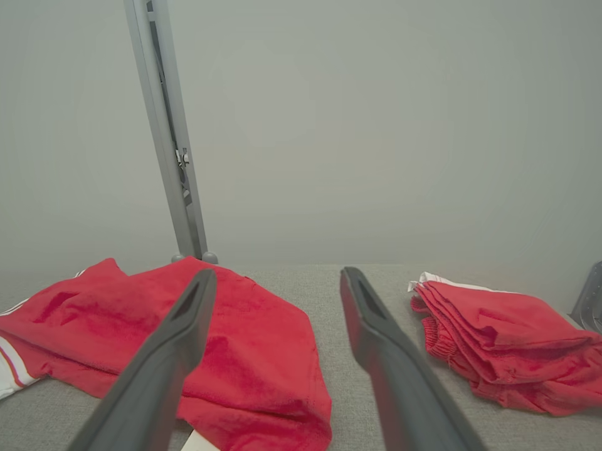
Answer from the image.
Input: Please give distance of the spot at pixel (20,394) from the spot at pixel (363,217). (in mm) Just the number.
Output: 651
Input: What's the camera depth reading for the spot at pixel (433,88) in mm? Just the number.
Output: 630
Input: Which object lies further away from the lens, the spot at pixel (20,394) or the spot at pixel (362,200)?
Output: spot at pixel (362,200)
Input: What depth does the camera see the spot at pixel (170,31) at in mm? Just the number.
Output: 596
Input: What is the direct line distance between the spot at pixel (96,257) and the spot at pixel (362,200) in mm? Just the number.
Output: 691
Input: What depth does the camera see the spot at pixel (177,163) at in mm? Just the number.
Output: 698
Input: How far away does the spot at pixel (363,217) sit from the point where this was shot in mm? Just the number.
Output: 730
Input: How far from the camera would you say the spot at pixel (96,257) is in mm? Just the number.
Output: 768
